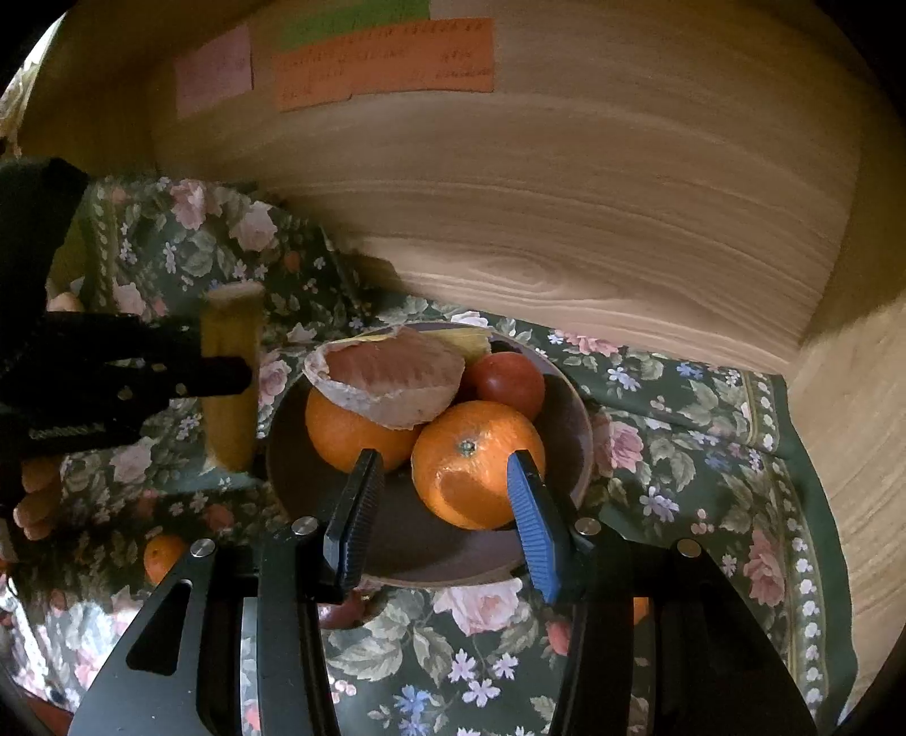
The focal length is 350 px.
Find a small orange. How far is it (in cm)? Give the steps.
Pixel: (460, 456)
Edges: (438, 516), (514, 409)
Apparent span = sqrt((514 - 438)^2 + (516 - 409)^2) = 131 px
Physical span ≈ 6.0 cm
Distance = focal length * physical span / apparent span = 350 * 6.0 / 131 = 16.0 cm
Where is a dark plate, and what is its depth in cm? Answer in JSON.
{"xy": [413, 548], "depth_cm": 15.6}
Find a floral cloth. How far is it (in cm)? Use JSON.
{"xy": [700, 453], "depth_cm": 19.8}
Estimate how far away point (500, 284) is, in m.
0.292
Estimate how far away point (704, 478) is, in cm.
18.2
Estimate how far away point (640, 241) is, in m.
0.223
